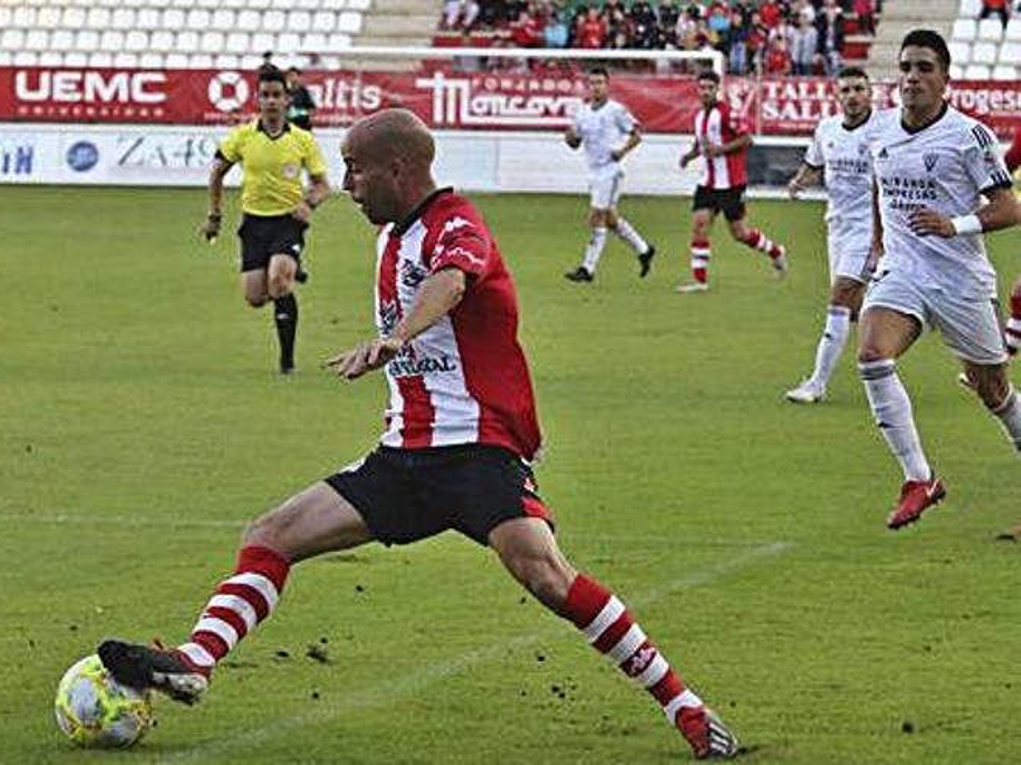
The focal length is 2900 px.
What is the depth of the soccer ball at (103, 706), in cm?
898.4
